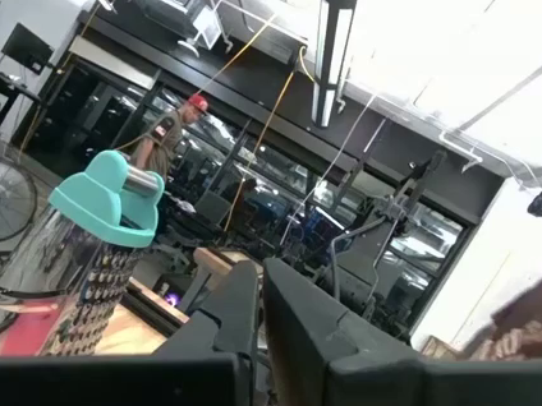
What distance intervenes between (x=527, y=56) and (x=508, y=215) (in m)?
2.18

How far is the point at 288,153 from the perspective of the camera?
5037 mm

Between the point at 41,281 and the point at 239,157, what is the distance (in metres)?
4.70

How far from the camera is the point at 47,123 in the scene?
4758 mm

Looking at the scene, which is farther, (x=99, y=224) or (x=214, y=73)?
(x=214, y=73)

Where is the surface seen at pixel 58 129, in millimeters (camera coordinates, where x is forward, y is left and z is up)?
(4762, 2574, 891)

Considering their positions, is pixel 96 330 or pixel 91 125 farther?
pixel 91 125

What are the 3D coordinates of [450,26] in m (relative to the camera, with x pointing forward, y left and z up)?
(3.425, -1.401, 1.395)

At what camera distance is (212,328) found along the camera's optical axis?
0.07m

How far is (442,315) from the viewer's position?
15.944 feet

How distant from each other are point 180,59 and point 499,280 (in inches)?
178.37

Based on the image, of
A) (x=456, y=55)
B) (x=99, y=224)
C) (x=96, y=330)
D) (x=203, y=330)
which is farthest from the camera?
(x=456, y=55)

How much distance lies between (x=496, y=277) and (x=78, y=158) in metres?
4.99

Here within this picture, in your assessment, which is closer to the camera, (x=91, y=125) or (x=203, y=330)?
(x=203, y=330)

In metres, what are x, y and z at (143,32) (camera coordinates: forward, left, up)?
(5.091, 1.608, 2.154)

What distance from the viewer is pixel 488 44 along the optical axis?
11.219 feet

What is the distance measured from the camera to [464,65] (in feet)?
12.44

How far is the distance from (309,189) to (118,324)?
4402mm

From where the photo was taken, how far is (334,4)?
249.1 cm

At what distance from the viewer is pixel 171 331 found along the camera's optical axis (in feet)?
2.52

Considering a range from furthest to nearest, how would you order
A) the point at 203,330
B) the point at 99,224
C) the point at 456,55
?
the point at 456,55 → the point at 99,224 → the point at 203,330

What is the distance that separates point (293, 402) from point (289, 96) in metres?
5.24

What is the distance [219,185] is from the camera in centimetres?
492.8
